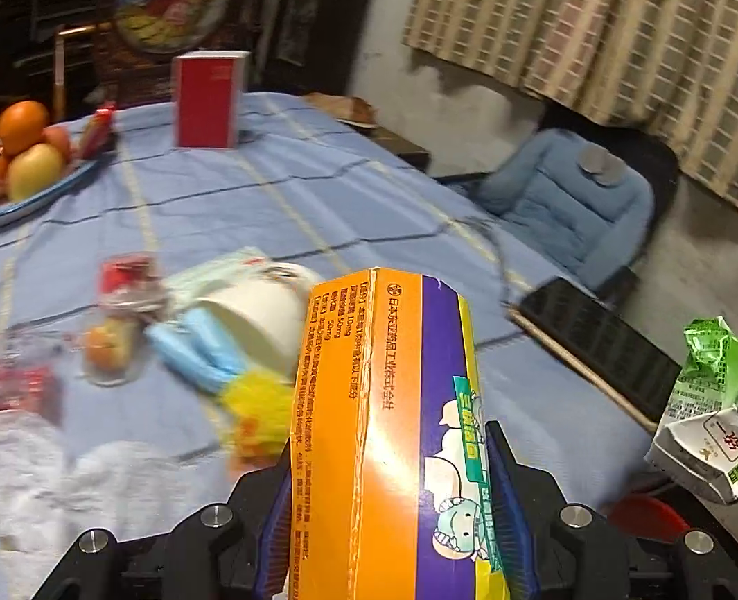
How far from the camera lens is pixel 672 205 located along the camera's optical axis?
0.818 meters

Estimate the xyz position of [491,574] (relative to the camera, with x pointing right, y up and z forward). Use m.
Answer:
(0.026, -0.059, 0.075)

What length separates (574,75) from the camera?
81.6 cm

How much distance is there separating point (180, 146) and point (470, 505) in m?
0.612

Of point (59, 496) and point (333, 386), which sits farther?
point (59, 496)

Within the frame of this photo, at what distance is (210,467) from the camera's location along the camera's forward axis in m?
0.205

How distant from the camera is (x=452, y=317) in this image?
119 mm

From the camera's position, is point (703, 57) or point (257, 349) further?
point (703, 57)

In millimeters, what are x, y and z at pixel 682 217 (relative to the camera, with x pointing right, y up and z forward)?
(739, 213, 804)

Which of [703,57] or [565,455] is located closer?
[565,455]

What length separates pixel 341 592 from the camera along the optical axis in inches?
2.94

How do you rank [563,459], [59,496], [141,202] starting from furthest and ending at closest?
[141,202]
[563,459]
[59,496]

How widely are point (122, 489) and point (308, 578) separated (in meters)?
0.149

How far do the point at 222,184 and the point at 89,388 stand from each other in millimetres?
307

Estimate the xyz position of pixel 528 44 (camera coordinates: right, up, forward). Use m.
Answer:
(0.398, 0.675, 0.911)

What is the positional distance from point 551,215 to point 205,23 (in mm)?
898

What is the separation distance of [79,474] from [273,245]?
0.261 meters

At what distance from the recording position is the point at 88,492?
0.166m

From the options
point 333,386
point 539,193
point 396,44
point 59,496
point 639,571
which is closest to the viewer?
point 639,571

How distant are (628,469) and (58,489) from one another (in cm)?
34.5

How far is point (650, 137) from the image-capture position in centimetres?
80.7

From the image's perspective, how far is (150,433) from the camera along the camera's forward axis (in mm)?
215

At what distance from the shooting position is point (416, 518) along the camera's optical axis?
82 mm
